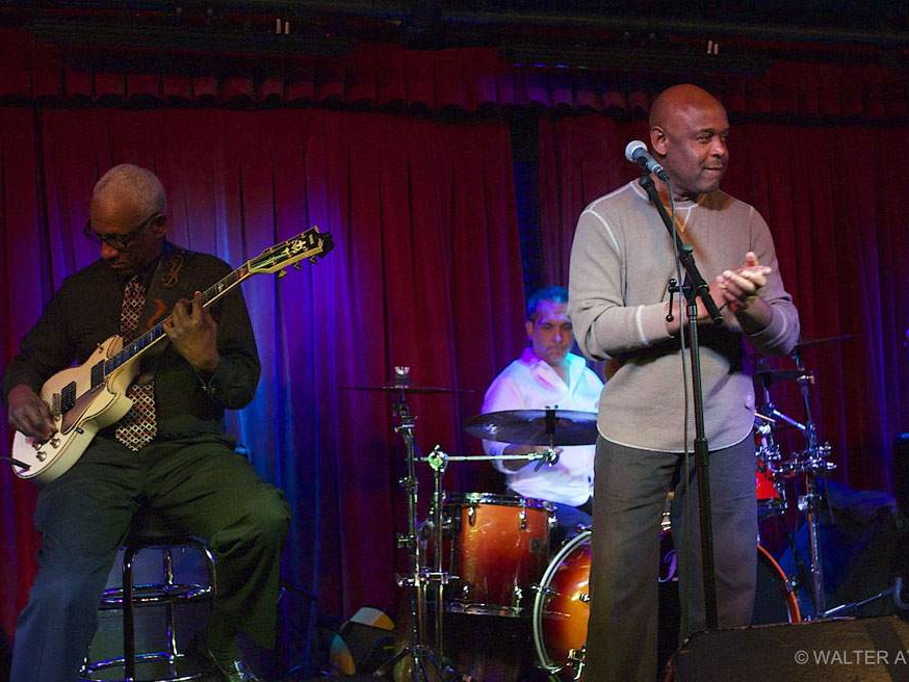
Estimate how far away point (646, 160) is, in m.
2.619
